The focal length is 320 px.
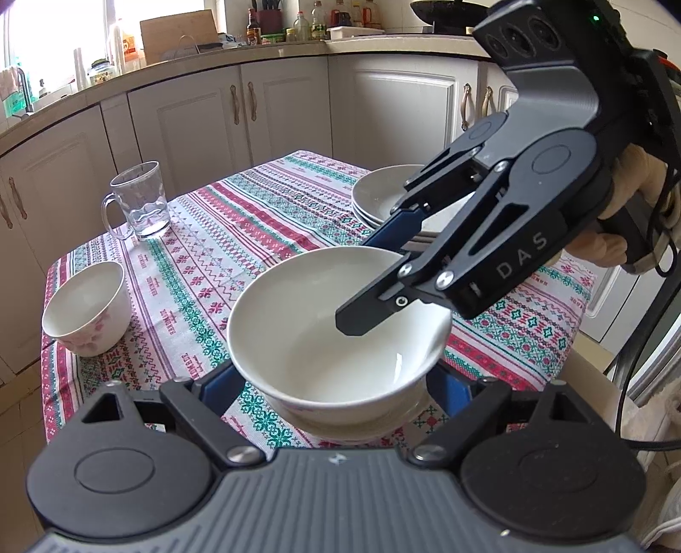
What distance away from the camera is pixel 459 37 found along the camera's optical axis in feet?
1.935

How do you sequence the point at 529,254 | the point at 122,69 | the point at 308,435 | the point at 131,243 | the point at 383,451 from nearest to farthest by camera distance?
the point at 383,451, the point at 529,254, the point at 308,435, the point at 131,243, the point at 122,69

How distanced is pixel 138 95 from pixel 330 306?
0.952 m

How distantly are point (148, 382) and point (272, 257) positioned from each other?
187 millimetres

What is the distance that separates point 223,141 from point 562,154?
1083 mm

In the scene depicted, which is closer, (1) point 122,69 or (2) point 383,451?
(2) point 383,451

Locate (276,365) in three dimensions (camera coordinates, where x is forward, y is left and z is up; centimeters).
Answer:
(16.4, 3.2, -4.2)

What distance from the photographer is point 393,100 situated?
91.5cm

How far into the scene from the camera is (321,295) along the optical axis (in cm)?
19.1

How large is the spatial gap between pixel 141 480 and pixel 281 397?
0.068 m

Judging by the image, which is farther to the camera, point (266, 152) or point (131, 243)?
point (266, 152)

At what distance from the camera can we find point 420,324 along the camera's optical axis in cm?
16.2

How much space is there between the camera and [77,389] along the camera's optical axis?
21.4 cm

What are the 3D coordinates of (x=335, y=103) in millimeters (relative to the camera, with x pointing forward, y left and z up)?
(1120, 5, 735)

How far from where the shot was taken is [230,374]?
12.5cm

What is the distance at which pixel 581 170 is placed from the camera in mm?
71

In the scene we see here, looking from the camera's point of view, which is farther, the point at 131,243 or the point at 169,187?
the point at 169,187

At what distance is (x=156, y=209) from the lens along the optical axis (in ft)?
1.294

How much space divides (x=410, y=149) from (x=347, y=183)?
0.610 m

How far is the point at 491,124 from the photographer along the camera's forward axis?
0.151 metres

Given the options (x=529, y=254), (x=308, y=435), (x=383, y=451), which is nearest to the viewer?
(x=383, y=451)

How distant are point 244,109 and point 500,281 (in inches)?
43.43

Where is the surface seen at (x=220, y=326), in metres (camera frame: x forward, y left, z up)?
(0.274, 0.106, -0.037)
